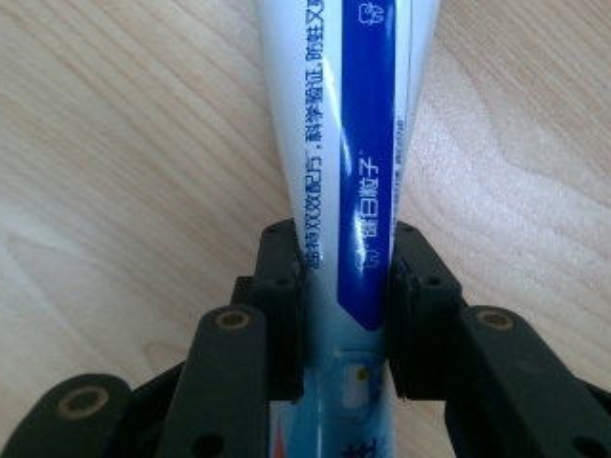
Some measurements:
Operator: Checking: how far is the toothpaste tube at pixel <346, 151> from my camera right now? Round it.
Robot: Approximately 8 centimetres
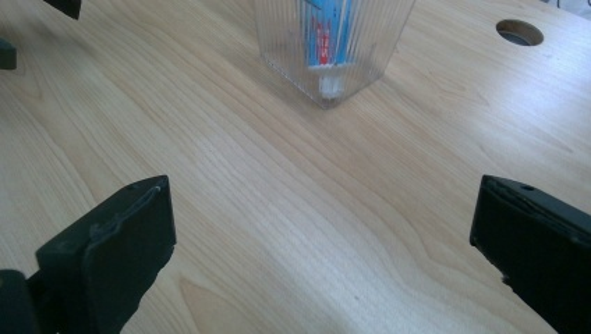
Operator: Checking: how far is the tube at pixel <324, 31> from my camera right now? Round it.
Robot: Approximately 22 centimetres
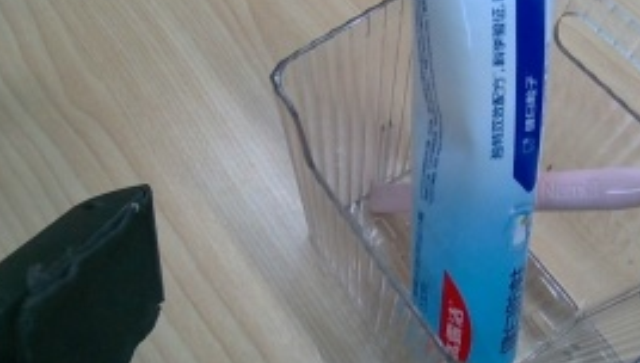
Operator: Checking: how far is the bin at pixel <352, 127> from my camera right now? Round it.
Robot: Approximately 18 centimetres
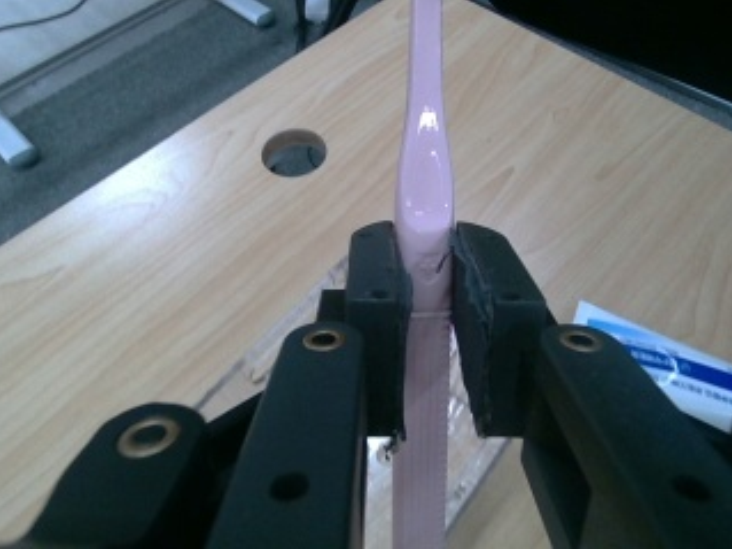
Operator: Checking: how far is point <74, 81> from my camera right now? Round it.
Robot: Approximately 136 centimetres
